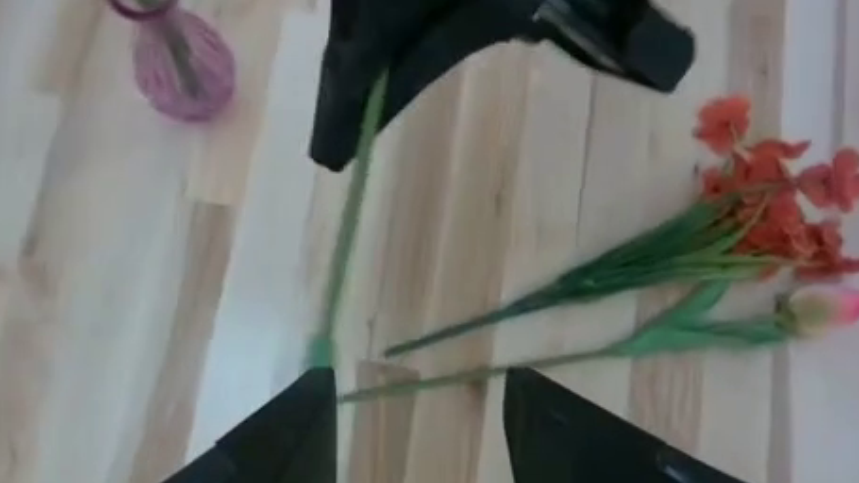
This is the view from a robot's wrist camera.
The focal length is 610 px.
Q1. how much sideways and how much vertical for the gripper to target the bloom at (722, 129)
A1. 234 millimetres to the right and 19 millimetres up

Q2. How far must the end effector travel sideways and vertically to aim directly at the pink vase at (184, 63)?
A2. 115 millimetres to the left and 60 millimetres up

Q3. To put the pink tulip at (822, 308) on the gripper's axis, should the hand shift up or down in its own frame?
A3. down

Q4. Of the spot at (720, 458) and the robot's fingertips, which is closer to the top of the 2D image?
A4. the robot's fingertips

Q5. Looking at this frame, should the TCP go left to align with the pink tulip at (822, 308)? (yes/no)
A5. no

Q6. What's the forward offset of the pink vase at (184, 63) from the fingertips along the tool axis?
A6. 276 millimetres

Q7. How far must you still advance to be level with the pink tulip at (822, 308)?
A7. 245 millimetres

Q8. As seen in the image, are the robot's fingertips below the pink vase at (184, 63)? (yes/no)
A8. yes

